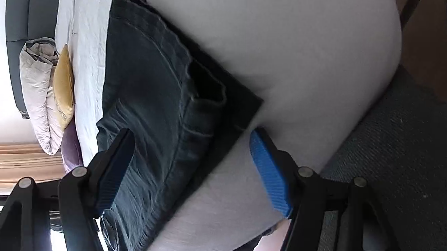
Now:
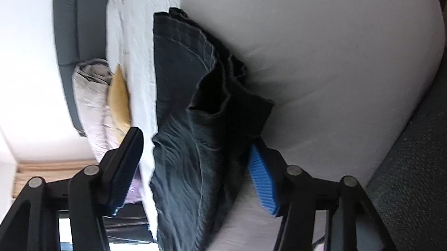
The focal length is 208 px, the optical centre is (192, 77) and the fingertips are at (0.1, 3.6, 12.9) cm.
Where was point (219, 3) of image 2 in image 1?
out of view
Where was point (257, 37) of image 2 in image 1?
[218, 30]
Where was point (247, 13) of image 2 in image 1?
[211, 6]
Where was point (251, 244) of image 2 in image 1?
[203, 233]
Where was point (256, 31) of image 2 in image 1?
[218, 24]
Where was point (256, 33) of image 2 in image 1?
[217, 26]
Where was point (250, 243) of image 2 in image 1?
[202, 232]
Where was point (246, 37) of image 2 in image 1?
[206, 29]
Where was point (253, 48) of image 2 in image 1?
[213, 40]
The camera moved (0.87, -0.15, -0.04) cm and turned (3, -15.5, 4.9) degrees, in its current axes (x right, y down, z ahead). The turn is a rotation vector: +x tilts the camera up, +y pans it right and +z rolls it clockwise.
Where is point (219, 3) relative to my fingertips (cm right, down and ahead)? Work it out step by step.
Same point in image 1: out of view, so can't triangulate
Estimated depth: about 18.2 cm
Right of the camera: about 2.5 cm
Down from the camera: about -6.7 cm
Offset = (right, down, depth) - fingertips = (2.5, -6.7, 18.2) - (0.1, 3.6, 12.9) = (2.4, -10.3, 5.3) cm
Between the fingers? no
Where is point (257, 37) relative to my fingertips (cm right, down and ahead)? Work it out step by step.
Same point in image 1: (218, 30)
Lens distortion: too large to triangulate
Estimated depth: about 13.8 cm
Right of the camera: about 4.5 cm
Down from the camera: about -2.8 cm
Offset = (right, down, depth) - fingertips = (4.5, -2.8, 13.8) - (0.1, 3.6, 12.9) = (4.4, -6.4, 0.9) cm
Between the fingers? no
